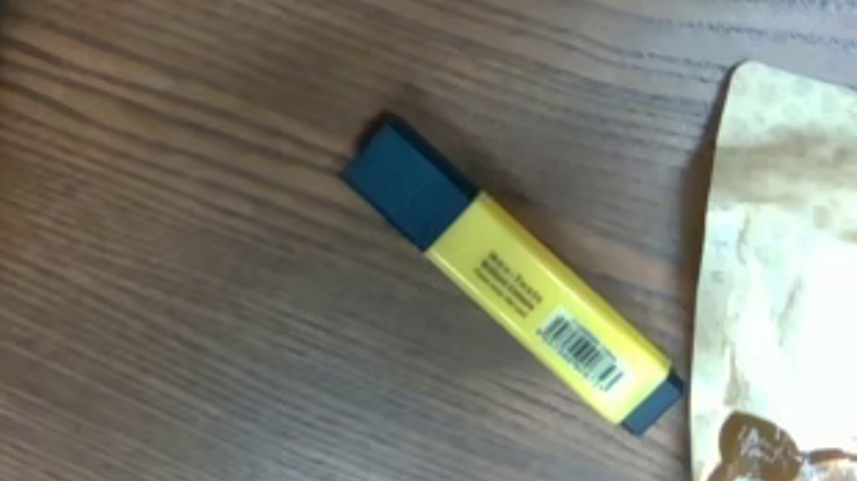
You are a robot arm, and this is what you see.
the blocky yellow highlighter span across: 0.024 metres
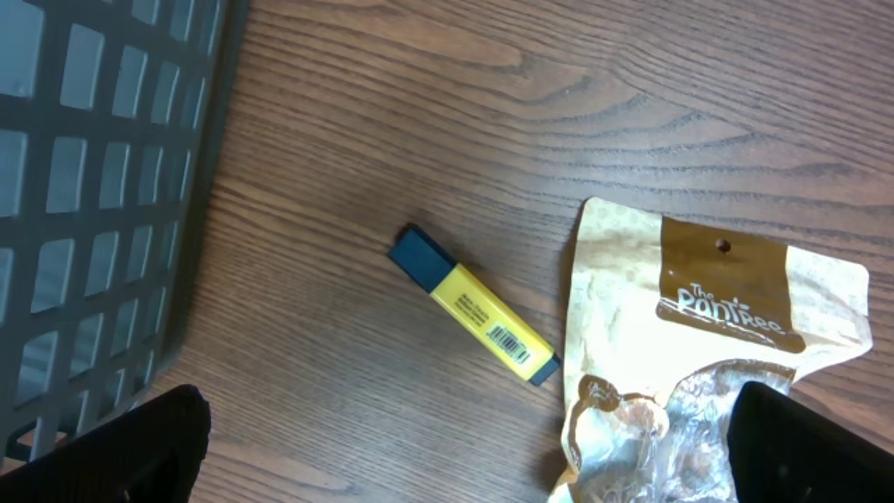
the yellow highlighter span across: 0.024 metres
